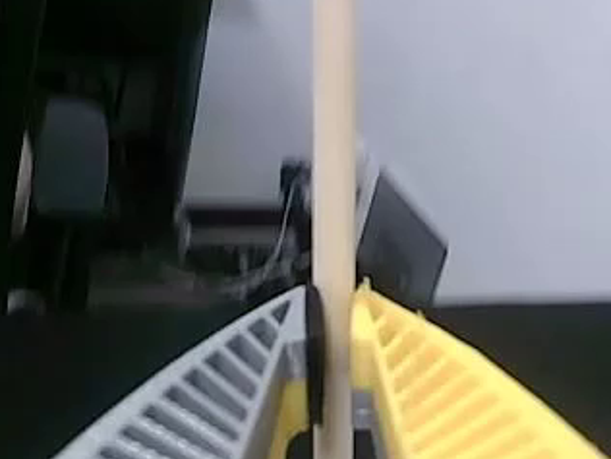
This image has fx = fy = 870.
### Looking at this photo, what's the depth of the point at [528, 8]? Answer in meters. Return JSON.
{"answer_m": 1.101}

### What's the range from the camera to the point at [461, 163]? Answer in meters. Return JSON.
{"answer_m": 1.287}

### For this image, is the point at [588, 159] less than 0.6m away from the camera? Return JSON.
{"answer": false}

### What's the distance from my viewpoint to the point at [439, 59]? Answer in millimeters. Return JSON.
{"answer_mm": 1317}

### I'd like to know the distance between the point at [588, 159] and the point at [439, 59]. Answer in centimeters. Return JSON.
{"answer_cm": 37.2}

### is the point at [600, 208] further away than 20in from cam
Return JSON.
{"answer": true}

